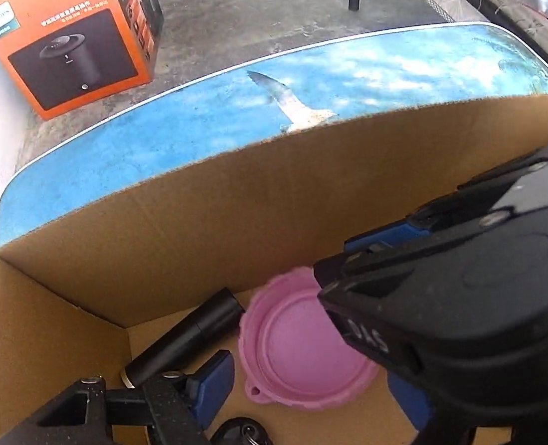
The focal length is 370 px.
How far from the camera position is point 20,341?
0.386 feet

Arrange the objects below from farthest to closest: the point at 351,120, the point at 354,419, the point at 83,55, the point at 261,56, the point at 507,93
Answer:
the point at 261,56 → the point at 83,55 → the point at 507,93 → the point at 354,419 → the point at 351,120

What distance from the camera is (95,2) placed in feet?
2.626

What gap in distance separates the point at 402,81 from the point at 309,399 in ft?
0.882

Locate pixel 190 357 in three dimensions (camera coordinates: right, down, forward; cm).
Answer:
(-4.7, 7.2, 19.1)

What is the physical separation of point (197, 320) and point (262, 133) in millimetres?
153

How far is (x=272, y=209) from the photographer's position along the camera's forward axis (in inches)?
6.19

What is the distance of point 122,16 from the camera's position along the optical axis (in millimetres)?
869

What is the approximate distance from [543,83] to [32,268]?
44.4 centimetres

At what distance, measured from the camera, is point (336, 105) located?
0.954ft

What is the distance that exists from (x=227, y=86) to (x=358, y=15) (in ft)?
3.698

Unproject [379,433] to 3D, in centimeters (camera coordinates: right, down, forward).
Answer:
(5.5, 11.2, 16.9)

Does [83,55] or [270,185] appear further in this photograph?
[83,55]

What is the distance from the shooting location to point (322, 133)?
0.426 ft

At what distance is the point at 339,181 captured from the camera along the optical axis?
0.506ft

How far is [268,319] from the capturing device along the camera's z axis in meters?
0.194

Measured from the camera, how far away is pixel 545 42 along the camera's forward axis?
0.444 meters

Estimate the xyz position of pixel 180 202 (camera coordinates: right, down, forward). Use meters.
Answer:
(-0.035, -0.008, 0.138)

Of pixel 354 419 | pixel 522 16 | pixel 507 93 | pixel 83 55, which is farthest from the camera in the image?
pixel 83 55

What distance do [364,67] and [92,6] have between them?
892 mm

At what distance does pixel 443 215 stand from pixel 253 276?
0.362 ft

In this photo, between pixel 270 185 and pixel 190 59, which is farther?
pixel 190 59

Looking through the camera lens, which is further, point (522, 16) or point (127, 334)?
point (522, 16)
